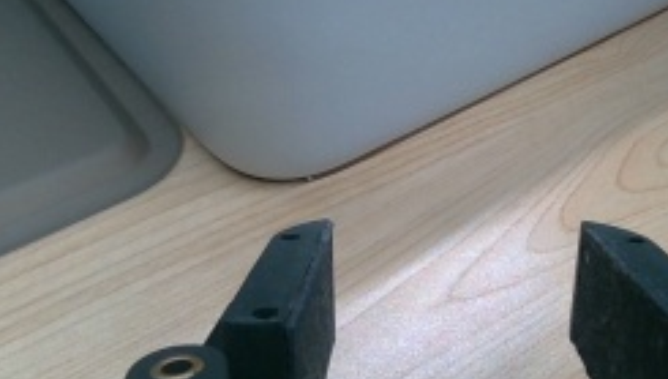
distance from camera to the point at 470,55? Give it in inches. Say it as you would aloud.
Answer: Eight inches
How far does the point at 470,55 sit from the point at 453,295? Give it in inches. Say it as you would aloud.
Answer: Three inches
Guess how far the point at 511,241 is from the lens. Give it in inches. Say it as you would aloud.
Answer: Seven inches
What distance is the point at 453,295 from the camera at? Give it in inches. Say it as you would aloud.
Answer: Six inches
Hey, which is nearer the camera, the point at 516,104 or the point at 418,186?
Answer: The point at 418,186
Tell me the distance from the viewpoint to the point at 170,314. Give it in inches. Say it as you would aloud.
Answer: Six inches
What depth does the camera see the point at 17,309 at? Give it in inches. Say it as you would aloud.
Answer: Six inches
I'm wondering how far the point at 511,241 is from the point at 170,314. Give it in inches. Say it as you would aloud.
Answer: Four inches
